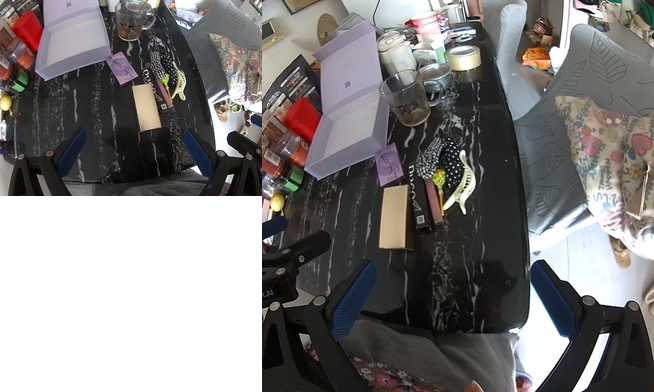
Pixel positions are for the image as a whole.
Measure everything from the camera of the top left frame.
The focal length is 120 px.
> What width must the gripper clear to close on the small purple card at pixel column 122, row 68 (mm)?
Approx. 51 mm
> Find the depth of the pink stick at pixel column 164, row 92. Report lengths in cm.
Approx. 29 cm
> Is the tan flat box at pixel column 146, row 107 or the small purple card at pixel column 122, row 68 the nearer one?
The tan flat box
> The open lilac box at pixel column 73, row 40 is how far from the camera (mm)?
Approx. 334 mm
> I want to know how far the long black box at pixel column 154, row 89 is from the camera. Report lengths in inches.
Approx. 11 in
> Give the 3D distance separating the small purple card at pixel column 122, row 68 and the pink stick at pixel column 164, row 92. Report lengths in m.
Approx. 0.12 m
